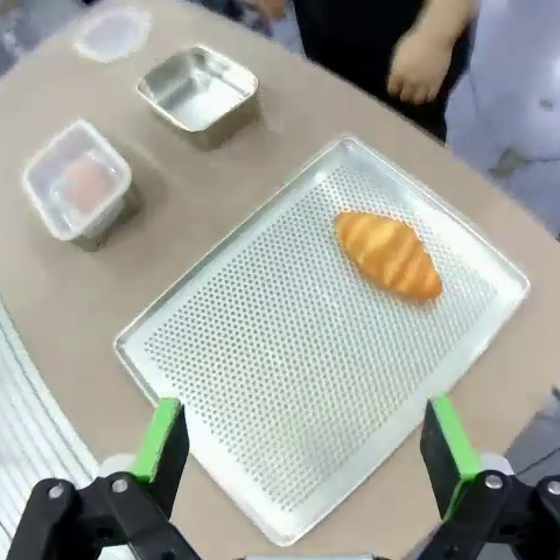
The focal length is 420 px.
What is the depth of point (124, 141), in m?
0.592
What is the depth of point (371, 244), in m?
0.445
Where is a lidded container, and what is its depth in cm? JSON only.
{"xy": [82, 186], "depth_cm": 56.7}
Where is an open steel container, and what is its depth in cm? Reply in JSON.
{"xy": [200, 95], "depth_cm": 60.9}
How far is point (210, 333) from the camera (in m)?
0.475
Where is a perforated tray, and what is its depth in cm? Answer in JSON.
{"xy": [280, 386], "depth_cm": 45.1}
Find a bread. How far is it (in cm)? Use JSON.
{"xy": [386, 256], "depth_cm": 43.9}
